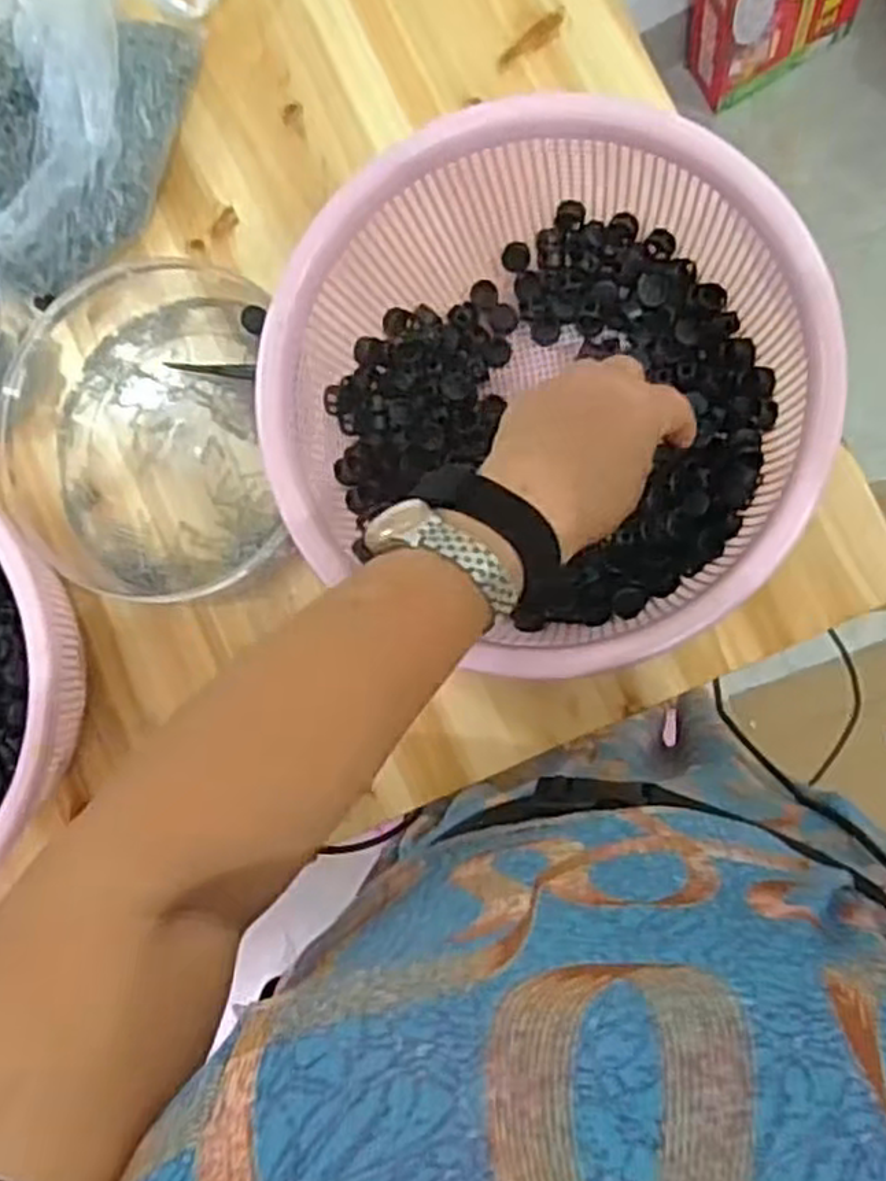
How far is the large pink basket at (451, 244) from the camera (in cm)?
50.2
